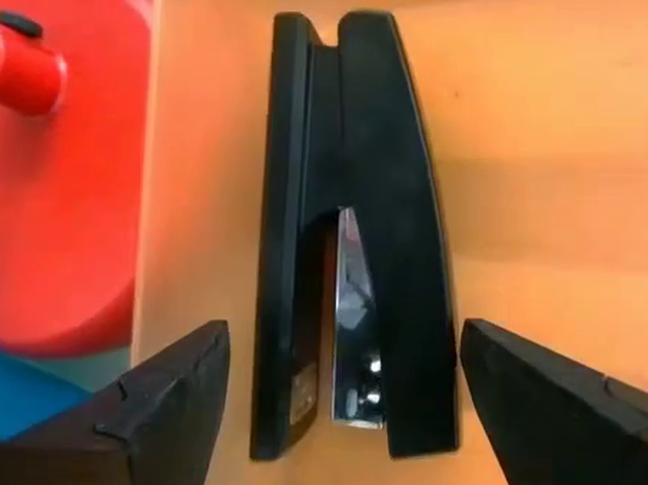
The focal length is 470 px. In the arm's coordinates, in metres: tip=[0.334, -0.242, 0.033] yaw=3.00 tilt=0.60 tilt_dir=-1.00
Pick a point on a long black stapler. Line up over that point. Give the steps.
Long black stapler: pixel (365, 215)
Going straight down, the gripper lands at: (367, 334)
Error right in the picture ≈ 0.002 m
Error up in the picture ≈ 0.030 m
Picture right, in the arm's axes = (cos(yaw), sin(yaw)) = (cos(3.00), sin(3.00)) = (-0.990, 0.141)
Picture up, in the arm's axes = (-sin(yaw), cos(yaw)) = (-0.141, -0.990)
Move = error right * picture right + error up * picture up = 0.002 * (-0.990, 0.141) + 0.030 * (-0.141, -0.990) = (-0.006, -0.029) m
Target = tip + move = (0.334, -0.242) + (-0.006, -0.029) = (0.328, -0.271) m
Length of the move = sqrt((-0.006)^2 + (-0.029)^2) = 0.030 m
Lined up already (within 0.02 m)? 0.030 >= 0.02, so no
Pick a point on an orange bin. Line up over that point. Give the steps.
Orange bin: pixel (587, 170)
Going straight down, the gripper lands at: (367, 334)
Error right in the picture ≈ 0.054 m
Error up in the picture ≈ 0.044 m
Picture right, in the arm's axes = (cos(yaw), sin(yaw)) = (cos(3.00), sin(3.00)) = (-0.990, 0.141)
Picture up, in the arm's axes = (-sin(yaw), cos(yaw)) = (-0.141, -0.990)
Move = error right * picture right + error up * picture up = 0.054 * (-0.990, 0.141) + 0.044 * (-0.141, -0.990) = (-0.060, -0.036) m
Target = tip + move = (0.334, -0.242) + (-0.060, -0.036) = (0.274, -0.278) m
Length of the move = sqrt((-0.060)^2 + (-0.036)^2) = 0.070 m
Lined up already (within 0.02 m)? 0.070 >= 0.02, so no
